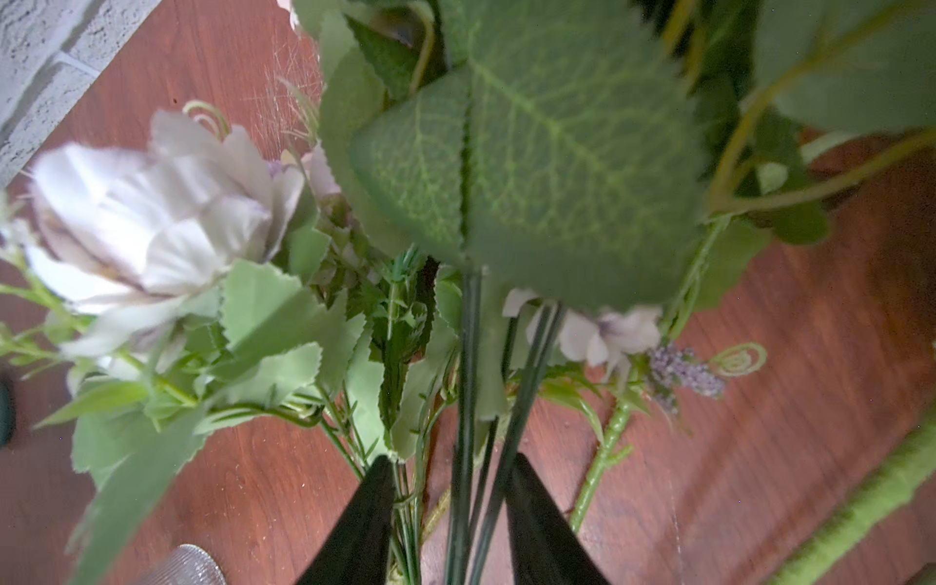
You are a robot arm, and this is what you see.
**Is the green stem at pixel 602,464 further left than the gripper is? Reply YES or NO.**
NO

**Please report the distance between the lens and the green stem at pixel 602,464.**
6 inches

